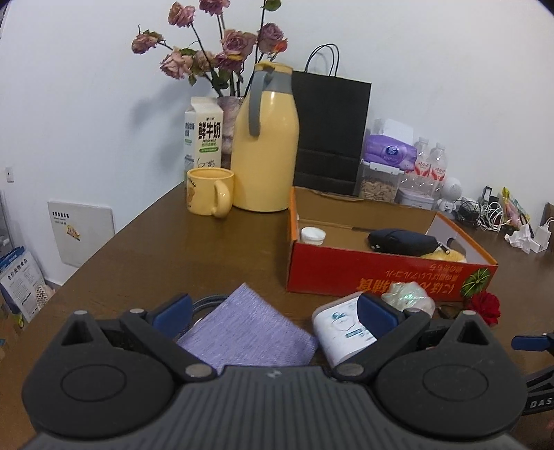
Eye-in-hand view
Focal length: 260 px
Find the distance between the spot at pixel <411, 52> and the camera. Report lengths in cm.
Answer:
56.0 centimeters
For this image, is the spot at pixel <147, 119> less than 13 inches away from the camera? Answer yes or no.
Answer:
no
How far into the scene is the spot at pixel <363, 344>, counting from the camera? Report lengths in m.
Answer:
0.189 meters
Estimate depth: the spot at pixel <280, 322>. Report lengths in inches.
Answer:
9.0 inches
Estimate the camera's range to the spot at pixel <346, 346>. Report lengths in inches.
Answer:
7.6 inches
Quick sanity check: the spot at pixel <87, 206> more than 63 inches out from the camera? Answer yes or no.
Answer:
no
